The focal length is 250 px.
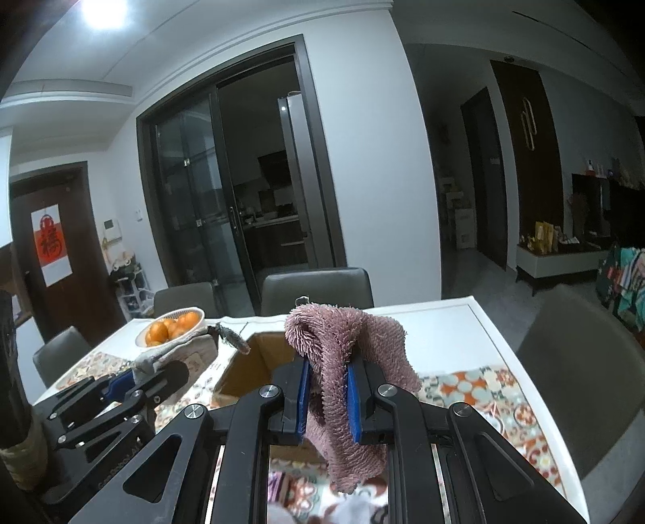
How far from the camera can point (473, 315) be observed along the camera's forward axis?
1.816ft

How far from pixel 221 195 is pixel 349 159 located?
37.36 inches

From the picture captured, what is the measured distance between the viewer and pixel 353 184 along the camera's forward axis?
134.4cm

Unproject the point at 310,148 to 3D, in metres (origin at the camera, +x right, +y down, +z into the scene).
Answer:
(-0.099, -0.826, 1.433)

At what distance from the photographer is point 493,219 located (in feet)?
8.20

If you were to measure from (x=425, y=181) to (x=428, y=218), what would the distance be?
0.22 m

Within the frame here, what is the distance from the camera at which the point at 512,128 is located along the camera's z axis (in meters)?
1.51

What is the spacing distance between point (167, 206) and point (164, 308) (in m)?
1.29

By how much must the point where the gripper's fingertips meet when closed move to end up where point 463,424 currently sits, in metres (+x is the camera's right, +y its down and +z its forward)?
(0.040, 0.007, -0.073)

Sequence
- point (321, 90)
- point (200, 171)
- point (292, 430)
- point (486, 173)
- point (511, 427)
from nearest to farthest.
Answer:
point (292, 430) < point (511, 427) < point (321, 90) < point (200, 171) < point (486, 173)

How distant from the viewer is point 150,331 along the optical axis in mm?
612

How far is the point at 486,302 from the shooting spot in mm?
1834

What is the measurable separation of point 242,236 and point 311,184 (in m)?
0.61

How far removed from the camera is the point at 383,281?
1.53m

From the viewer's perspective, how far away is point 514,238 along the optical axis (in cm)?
198.8

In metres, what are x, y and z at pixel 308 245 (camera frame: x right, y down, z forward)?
(-0.129, -0.235, 1.790)

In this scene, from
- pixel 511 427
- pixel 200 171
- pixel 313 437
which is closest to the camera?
pixel 313 437

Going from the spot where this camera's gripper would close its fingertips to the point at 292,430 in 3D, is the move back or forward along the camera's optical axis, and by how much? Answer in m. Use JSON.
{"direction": "back", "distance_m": 0.066}

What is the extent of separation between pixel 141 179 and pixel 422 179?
2132 mm

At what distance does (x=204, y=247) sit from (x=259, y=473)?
2004mm

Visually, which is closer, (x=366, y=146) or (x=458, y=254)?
(x=366, y=146)

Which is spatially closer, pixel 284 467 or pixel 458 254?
pixel 284 467

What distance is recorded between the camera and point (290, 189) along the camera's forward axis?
3575mm

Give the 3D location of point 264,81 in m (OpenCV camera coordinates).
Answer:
(-0.529, -1.688, 1.599)

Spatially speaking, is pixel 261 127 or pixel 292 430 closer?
pixel 292 430

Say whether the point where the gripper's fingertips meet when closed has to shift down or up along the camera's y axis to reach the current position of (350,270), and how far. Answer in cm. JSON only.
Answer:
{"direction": "up", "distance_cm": 5.8}

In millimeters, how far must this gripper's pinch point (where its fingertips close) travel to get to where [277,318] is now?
642
